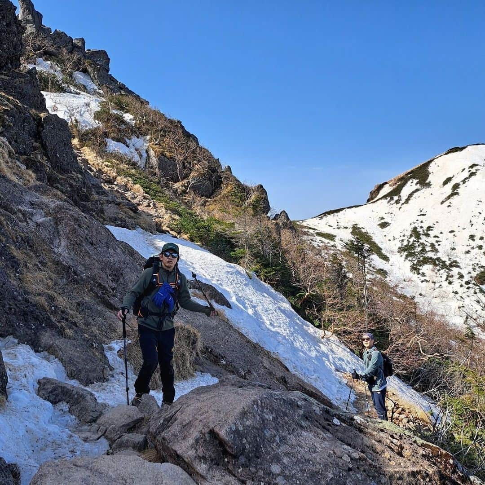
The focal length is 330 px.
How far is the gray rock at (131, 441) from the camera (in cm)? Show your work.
Edges: (112, 444), (147, 444)
Real size: about 30.3 cm
Apparent size = 147 - 112 = 35 px
Depth = focal length * real size / apparent size = 330 * 30.3 / 35 = 285.7 cm
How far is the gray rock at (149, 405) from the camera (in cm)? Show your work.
Edges: (142, 396), (156, 412)
Real size: about 25.2 cm
Apparent size = sqrt((156 - 142)^2 + (412 - 396)^2) = 21 px
Depth = focal length * real size / apparent size = 330 * 25.2 / 21 = 396.0 cm
